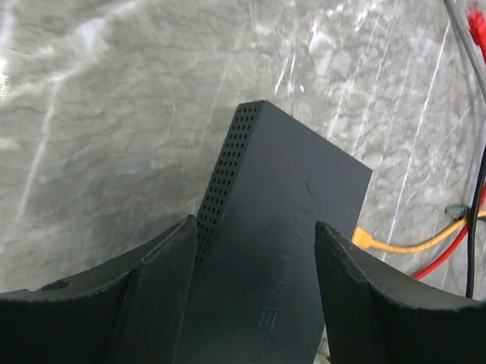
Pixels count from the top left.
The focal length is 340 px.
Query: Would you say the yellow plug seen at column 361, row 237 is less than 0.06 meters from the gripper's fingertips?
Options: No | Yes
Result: No
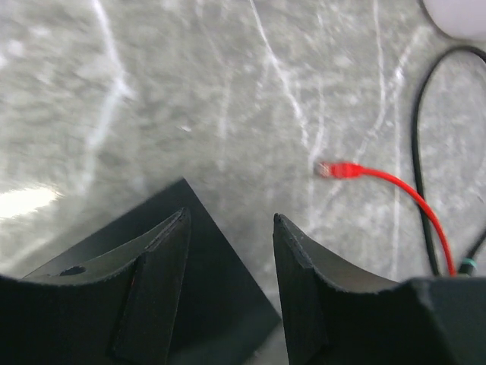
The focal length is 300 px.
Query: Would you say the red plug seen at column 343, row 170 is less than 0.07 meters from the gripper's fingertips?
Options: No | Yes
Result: No
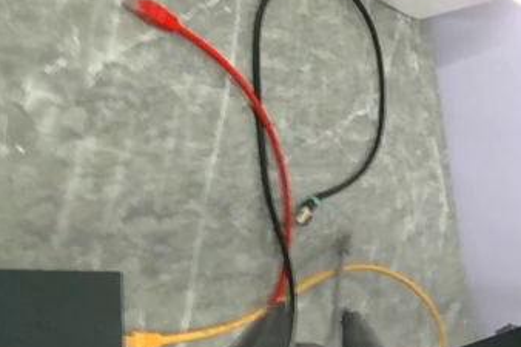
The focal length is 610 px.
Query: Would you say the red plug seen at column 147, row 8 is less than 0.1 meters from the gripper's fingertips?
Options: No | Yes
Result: No
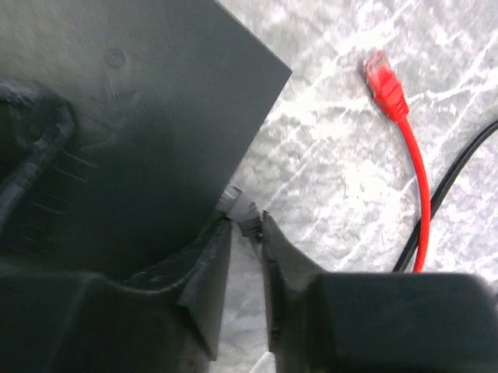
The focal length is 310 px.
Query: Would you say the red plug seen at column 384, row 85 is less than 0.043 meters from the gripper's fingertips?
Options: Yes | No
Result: No
